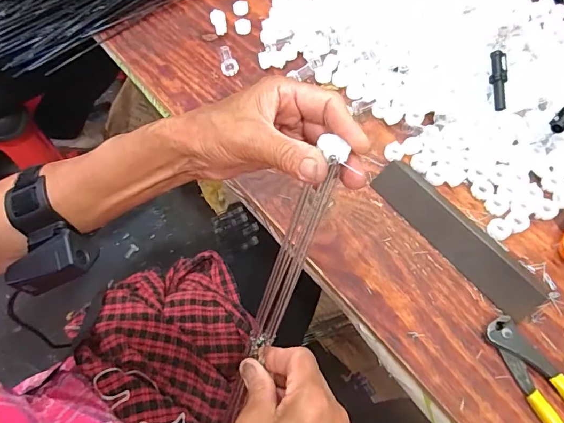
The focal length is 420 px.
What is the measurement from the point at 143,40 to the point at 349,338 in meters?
0.85

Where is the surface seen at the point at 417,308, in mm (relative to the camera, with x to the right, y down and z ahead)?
(130, 92, 414)

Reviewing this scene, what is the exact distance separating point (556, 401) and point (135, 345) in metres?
0.43

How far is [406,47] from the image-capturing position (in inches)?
21.17

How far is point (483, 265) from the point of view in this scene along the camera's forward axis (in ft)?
1.38

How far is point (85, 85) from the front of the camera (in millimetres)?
995

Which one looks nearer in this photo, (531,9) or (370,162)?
(370,162)

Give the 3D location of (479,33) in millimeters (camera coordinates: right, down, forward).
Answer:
(269, -243, 564)

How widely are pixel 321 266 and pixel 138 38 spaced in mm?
426

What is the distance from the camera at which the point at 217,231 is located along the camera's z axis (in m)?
1.16

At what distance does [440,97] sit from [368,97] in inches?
3.46

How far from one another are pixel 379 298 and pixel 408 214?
100 millimetres

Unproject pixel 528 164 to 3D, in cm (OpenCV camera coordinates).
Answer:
(28.0, -5.5, 48.1)

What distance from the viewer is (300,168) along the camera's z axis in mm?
271

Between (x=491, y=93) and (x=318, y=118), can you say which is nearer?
(x=318, y=118)

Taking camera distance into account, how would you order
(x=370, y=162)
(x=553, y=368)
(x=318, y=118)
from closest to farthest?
(x=318, y=118) < (x=553, y=368) < (x=370, y=162)

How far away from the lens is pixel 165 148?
312 millimetres

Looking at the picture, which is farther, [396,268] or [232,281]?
[232,281]

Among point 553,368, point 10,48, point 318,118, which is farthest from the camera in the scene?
point 10,48

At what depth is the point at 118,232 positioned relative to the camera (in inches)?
49.85

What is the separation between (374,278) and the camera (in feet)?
1.41

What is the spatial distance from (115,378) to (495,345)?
39.3cm

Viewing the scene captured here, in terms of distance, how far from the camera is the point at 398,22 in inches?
21.59
